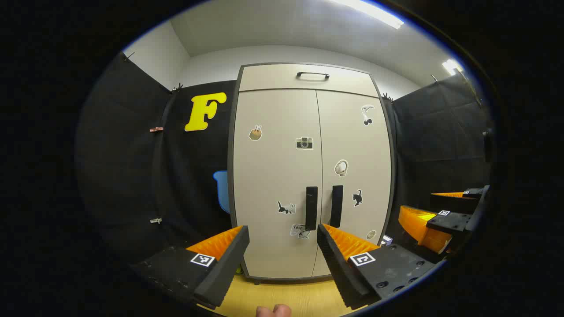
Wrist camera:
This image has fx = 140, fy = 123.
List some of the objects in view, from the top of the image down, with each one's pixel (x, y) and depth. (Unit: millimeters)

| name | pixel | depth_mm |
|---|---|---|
| yellow letter F | [196, 122] | 772 |
| beige cabinet | [309, 145] | 390 |
| black curtain | [191, 161] | 754 |
| blue plastic object | [221, 177] | 762 |

